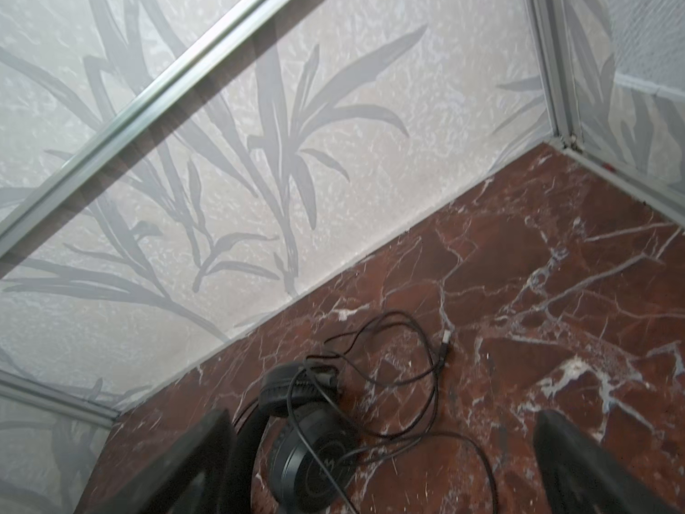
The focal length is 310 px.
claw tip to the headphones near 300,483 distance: 0.275 m
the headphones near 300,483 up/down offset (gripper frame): down 0.240 m
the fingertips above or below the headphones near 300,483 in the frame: above
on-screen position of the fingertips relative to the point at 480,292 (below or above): below
